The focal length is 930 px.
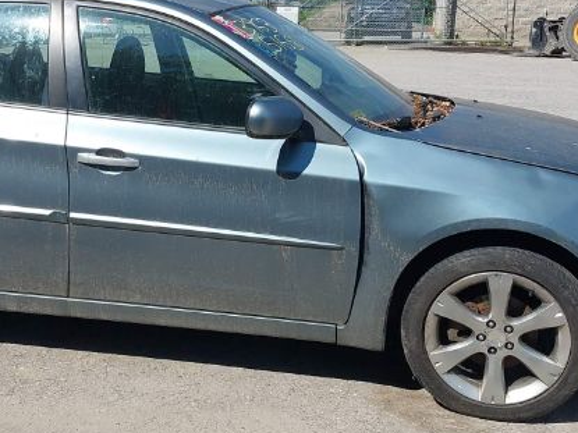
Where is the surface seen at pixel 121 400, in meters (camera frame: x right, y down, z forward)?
(-0.69, 0.76, 3.85)

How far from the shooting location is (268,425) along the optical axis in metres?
3.69

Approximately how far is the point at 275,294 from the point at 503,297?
89cm

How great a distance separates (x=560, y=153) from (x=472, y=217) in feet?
1.84

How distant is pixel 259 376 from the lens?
415 centimetres

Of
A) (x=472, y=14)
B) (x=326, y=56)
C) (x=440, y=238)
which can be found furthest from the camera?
(x=472, y=14)

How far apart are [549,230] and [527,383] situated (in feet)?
2.09

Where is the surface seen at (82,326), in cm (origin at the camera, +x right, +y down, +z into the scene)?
(-104, 55, 466)

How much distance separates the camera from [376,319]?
379 centimetres

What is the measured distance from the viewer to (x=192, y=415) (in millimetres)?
3744

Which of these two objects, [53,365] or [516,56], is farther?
[516,56]

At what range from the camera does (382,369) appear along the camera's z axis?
14.1 feet

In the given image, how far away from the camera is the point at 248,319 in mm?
3868

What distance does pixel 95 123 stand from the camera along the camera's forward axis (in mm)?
3877

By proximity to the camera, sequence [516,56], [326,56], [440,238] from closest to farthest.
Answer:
[440,238] < [326,56] < [516,56]

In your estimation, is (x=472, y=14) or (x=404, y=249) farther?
(x=472, y=14)

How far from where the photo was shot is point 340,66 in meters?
4.55

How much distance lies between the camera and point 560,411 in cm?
395

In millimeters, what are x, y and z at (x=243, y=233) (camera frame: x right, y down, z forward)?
(-187, 66, 3752)

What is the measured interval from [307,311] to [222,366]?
2.13ft

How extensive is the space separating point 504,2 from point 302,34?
1079 inches

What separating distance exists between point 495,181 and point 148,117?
4.70 ft
